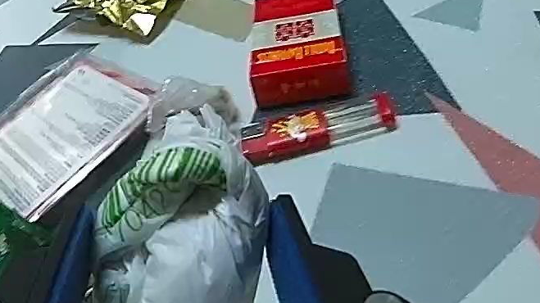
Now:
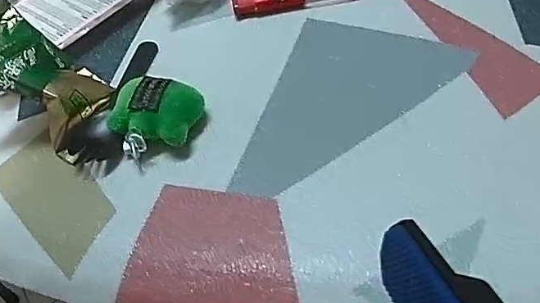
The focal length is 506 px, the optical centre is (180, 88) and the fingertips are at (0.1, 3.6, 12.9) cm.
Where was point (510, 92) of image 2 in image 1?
out of view
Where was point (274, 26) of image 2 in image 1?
[293, 176]
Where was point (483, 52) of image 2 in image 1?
out of view
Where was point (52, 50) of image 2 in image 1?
[26, 228]
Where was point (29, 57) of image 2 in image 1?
[0, 246]
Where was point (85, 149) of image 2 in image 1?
out of view
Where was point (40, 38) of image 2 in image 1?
[11, 217]
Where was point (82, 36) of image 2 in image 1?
[64, 195]
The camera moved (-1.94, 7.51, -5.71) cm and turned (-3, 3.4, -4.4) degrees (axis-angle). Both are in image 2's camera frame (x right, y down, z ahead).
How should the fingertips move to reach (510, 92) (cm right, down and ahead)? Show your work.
Match in image 1: out of view, so can't triangulate
Depth: about 22.8 cm
Right of the camera: about 17.5 cm
Down from the camera: about 0.2 cm
Offset = (right, down, depth) - fingertips = (17.5, 0.2, 22.8) - (0.1, 3.6, 12.9) = (17.4, -3.4, 9.9) cm
Between the fingers? no
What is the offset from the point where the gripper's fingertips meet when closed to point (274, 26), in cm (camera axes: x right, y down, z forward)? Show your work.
Match in image 1: (293, 176)
Lens distortion: small
With the camera's turn undone = (293, 176) rotated by (3, -3.4, 4.4) degrees = (255, 155)
Disparity in y = 155 - 26 = 129 px
Pixels from centre = 155 - 88 = 67 px
Depth = (focal length * move down - pixels from centre * move ahead) / disparity = (506 * 7.51 - 67 * (-5.71)) / 129 = (3800.06 - (-382.57)) / 129 = 4182.63 / 129 = 32.4 cm
Right of the camera = (x - centre x) * depth / focal length = (274 - 180) * 32.4 / 506 = 6.0 cm
Down from the camera = (y - centre y) * depth / focal length = (26 - 88) * 32.4 / 506 = -4.0 cm
Offset = (right, down, depth) - fingertips = (6.0, -4.0, 32.4) - (0.1, 3.6, 12.9) = (5.9, -7.6, 19.5) cm
Between the fingers? no
